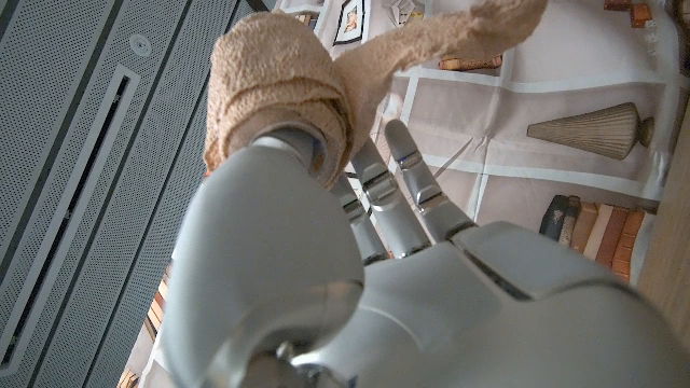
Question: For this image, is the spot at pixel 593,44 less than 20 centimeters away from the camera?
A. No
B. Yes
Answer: A.

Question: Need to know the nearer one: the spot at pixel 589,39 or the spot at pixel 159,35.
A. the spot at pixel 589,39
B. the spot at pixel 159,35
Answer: A.

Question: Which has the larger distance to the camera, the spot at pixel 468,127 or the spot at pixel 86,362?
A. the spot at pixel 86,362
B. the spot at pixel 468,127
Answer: A.

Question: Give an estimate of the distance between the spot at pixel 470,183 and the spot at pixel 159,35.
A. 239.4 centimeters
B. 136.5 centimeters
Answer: B.

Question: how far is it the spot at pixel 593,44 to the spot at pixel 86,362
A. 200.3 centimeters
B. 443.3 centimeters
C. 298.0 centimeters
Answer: A.

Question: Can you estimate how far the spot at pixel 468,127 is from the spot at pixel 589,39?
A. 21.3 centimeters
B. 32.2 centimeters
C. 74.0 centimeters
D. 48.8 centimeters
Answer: A.

